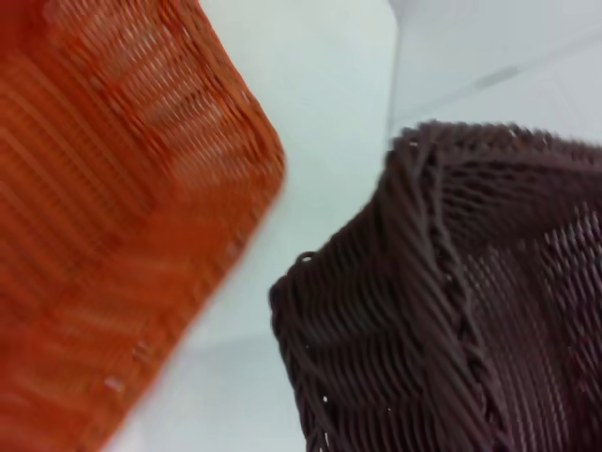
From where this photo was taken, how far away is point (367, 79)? 65.6 cm
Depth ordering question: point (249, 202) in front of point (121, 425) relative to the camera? No
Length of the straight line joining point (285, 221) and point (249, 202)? 16.4 cm
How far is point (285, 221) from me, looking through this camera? 50.8 cm
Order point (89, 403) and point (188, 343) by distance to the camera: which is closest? Point (89, 403)
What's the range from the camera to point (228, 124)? 36.1 cm
